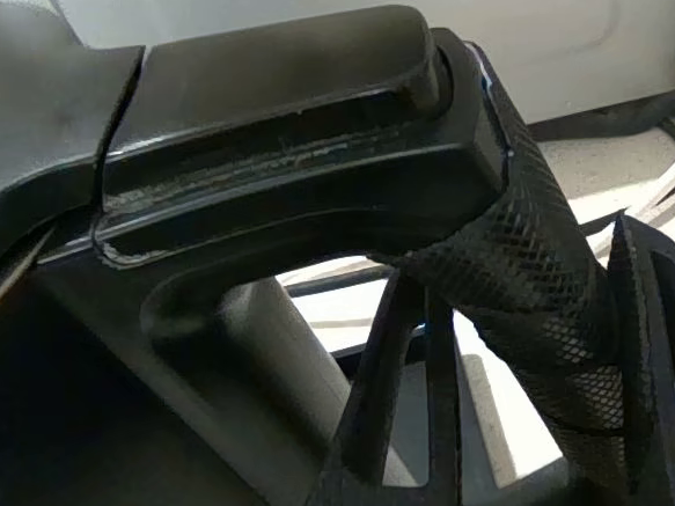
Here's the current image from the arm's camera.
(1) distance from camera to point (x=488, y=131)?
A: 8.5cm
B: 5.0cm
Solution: A: 8.5cm
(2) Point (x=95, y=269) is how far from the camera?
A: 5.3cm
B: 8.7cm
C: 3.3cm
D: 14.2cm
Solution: B: 8.7cm
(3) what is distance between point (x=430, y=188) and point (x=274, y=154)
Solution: 1.7cm
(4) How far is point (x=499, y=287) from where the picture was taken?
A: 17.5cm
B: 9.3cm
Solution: B: 9.3cm
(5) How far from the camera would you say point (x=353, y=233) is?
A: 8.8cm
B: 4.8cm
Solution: A: 8.8cm
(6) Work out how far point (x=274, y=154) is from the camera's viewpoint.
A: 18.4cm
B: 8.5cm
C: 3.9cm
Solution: B: 8.5cm
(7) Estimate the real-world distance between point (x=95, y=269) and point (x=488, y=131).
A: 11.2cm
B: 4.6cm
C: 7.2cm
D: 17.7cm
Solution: B: 4.6cm
